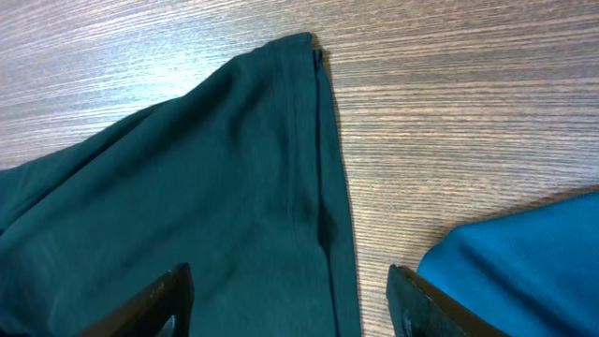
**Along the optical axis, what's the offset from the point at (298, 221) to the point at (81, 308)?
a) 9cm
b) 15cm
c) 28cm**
a

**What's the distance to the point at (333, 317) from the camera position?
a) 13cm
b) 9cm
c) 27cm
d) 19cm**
d

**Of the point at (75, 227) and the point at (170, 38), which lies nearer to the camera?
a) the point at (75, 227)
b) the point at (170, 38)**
b

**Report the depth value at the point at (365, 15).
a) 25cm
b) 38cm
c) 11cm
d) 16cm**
d

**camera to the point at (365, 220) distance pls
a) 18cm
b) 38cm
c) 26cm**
a

